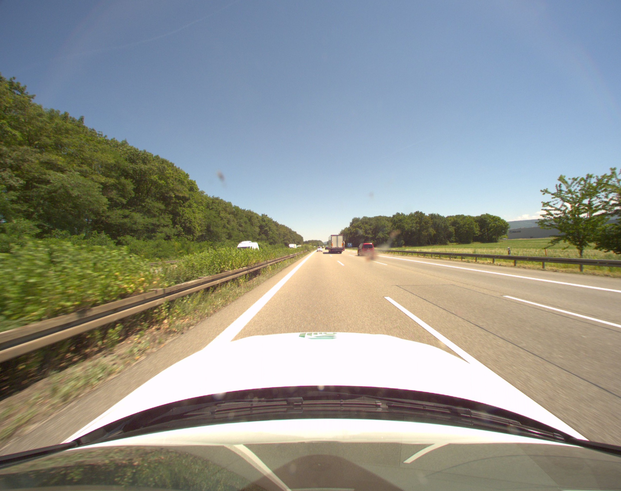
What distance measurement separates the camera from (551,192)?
17945 mm

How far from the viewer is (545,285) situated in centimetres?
827

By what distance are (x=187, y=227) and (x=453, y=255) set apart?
53.8 metres

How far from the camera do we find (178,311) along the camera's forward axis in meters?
4.77

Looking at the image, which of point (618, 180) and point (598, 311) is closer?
point (598, 311)

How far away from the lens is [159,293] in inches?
180

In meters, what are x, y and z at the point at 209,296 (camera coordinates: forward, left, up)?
(6.68, 3.03, -1.47)

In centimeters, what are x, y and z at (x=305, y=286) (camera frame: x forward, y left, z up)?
(893, 34, -161)

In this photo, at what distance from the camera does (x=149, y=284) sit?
4293 millimetres

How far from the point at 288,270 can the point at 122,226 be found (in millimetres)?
38637

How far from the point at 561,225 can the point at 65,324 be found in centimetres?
2639

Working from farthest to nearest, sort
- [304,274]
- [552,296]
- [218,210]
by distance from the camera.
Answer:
[218,210] → [304,274] → [552,296]

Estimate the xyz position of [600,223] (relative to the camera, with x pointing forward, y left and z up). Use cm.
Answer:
(1708, -2100, 150)

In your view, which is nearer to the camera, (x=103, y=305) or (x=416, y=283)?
(x=103, y=305)

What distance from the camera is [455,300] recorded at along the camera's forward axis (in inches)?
248

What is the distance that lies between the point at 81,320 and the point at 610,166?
26.7 metres

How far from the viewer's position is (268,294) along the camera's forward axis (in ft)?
24.8

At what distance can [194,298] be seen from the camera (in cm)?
555

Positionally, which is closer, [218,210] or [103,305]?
[103,305]

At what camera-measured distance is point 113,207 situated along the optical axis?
137 feet

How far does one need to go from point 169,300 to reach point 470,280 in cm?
1060

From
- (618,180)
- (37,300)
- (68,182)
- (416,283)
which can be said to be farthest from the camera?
(68,182)

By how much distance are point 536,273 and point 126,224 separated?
49.9 metres
